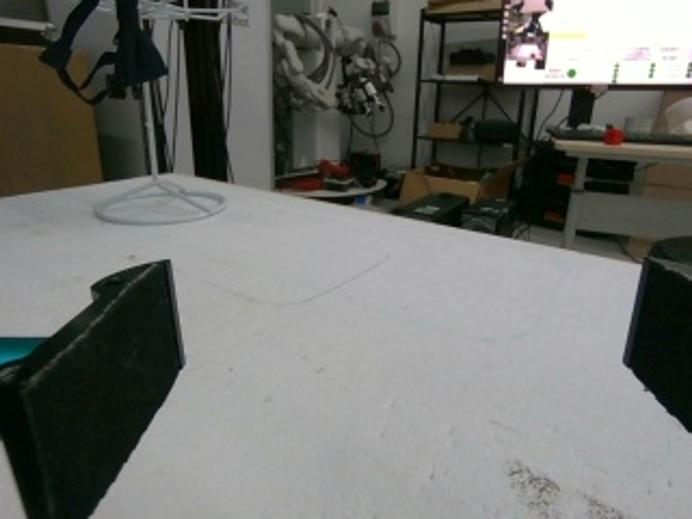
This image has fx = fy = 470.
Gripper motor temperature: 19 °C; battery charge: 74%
What's the z-distance of the spot at pixel (35, 174) from the camera?
1.68 m or so.
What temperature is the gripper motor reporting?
19 °C
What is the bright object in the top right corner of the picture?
A display screen
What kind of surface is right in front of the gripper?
It is a white tabletop with some scuffs and dark specks on it.
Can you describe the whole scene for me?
Two dark gripper fingers reach over a mostly empty white surface, with a white wire stand holding dark straps at the back left. Behind it is a cluttered workspace with robotic equipment, a black shelving unit, cardboard boxes and a desk with a lit screen.
Find which of the spot at pixel (171, 407) and the rack seen at (158, 200) lies farther from the camera.
The rack seen at (158, 200) is the more distant one.
